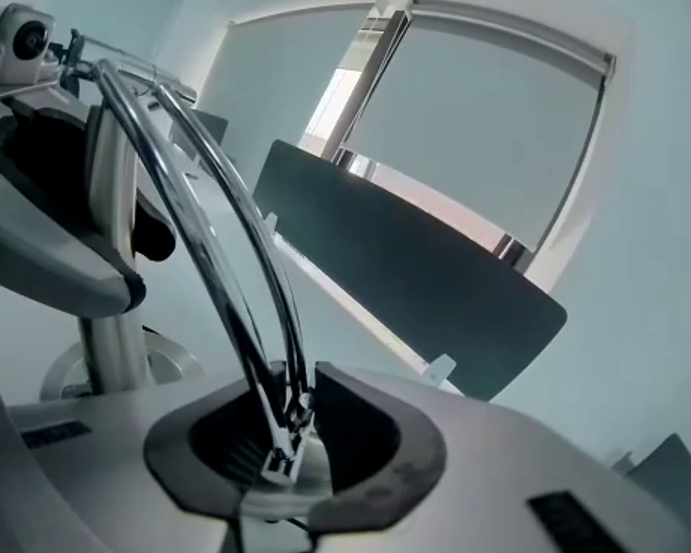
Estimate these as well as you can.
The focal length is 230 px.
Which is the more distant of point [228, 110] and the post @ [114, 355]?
Point [228, 110].
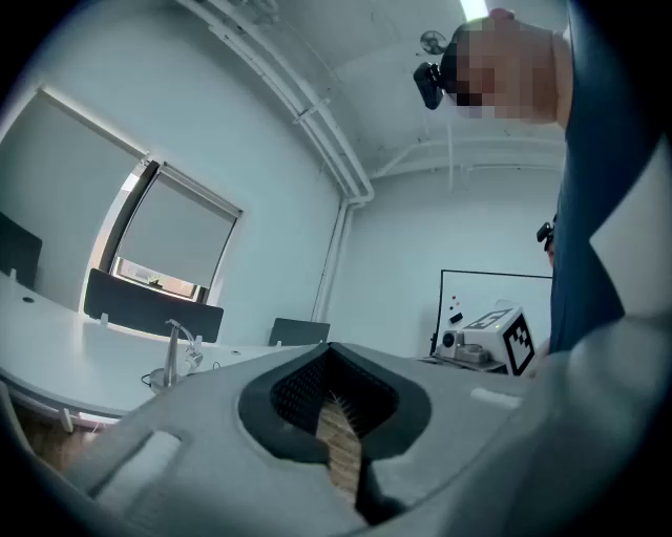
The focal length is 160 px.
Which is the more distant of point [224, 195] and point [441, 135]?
Point [441, 135].
